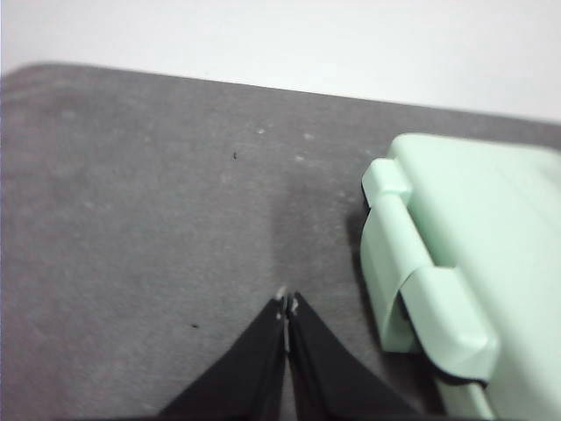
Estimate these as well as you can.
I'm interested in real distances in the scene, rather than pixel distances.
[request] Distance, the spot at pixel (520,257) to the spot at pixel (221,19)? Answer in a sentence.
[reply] The distance from the spot at pixel (520,257) to the spot at pixel (221,19) is 573 mm.
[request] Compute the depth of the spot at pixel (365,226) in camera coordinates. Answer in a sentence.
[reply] From the viewpoint of this photo, the spot at pixel (365,226) is 289 mm away.
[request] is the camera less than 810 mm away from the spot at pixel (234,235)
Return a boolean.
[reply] True
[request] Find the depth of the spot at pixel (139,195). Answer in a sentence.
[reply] Along the camera's viewing axis, the spot at pixel (139,195) is 359 mm out.
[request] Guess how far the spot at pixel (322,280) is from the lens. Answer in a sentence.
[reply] The spot at pixel (322,280) lies at roughly 300 mm from the camera.
